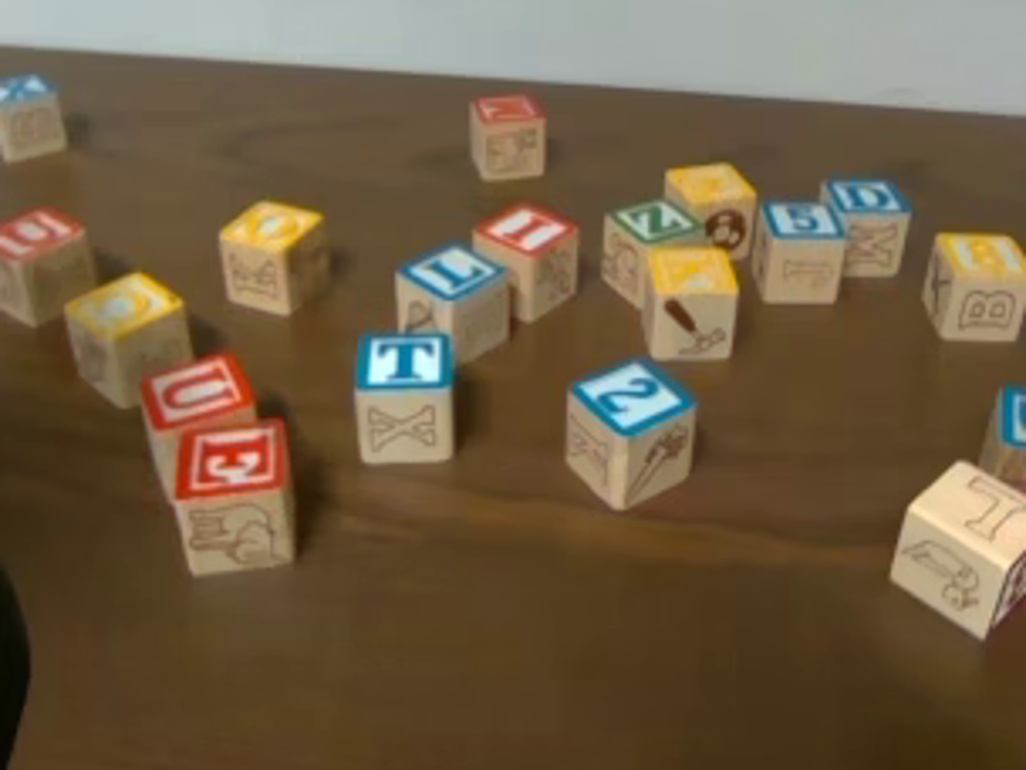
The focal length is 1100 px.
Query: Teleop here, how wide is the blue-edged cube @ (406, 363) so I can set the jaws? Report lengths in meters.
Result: 0.030 m
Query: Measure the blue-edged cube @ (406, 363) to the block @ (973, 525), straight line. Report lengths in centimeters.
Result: 17.4 cm
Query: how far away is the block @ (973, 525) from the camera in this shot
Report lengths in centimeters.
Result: 29.8 cm
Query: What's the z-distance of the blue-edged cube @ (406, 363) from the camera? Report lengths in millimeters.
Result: 348 mm
